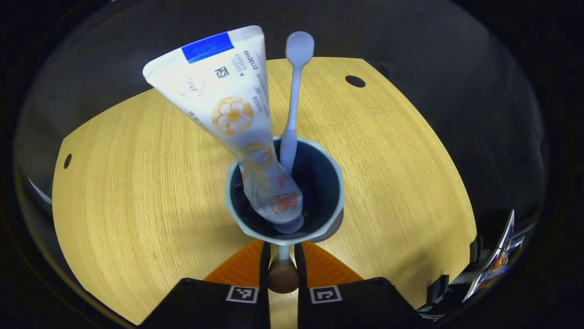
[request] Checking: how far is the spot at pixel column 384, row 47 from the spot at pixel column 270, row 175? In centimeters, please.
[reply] 73.5
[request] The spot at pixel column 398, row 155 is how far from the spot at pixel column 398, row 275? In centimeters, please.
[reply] 23.9
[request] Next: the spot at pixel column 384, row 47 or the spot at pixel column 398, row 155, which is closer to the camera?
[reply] spot at pixel column 398, row 155
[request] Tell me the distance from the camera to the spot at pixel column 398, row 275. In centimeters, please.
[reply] 18.6
